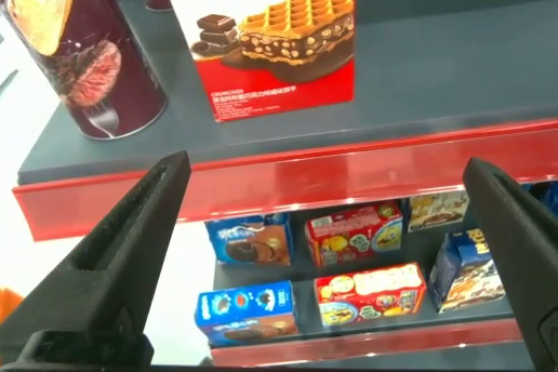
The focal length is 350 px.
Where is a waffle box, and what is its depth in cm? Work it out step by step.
Pixel: (268, 35)
Opposite edges: (191, 55), (353, 55)
Span in the image = 353 - 191 = 162 px
Actual span ≈ 9.1 cm
Depth = focal length × actual span / span in the image = 350 × 9.1 / 162 = 19.7 cm
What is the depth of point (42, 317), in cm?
6.8
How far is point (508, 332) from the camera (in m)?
0.506
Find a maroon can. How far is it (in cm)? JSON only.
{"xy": [68, 24], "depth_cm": 17.8}
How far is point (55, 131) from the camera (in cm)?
24.8
